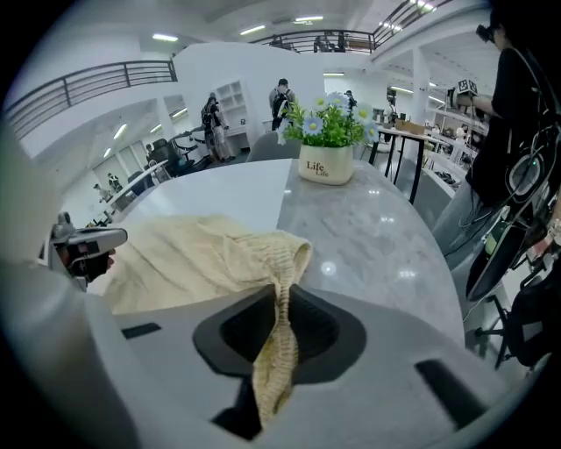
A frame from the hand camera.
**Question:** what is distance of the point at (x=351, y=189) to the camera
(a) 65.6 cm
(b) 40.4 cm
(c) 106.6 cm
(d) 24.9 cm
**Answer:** d

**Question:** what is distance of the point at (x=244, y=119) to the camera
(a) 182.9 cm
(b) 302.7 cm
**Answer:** b

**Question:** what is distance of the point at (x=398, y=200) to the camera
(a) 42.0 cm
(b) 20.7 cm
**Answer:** b

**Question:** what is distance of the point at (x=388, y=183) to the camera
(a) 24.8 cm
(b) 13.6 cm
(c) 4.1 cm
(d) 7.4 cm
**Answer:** a

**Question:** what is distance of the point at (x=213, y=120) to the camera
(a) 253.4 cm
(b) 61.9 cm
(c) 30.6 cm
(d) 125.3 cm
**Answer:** a

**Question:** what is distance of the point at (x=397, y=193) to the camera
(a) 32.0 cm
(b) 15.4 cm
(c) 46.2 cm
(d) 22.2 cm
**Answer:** d

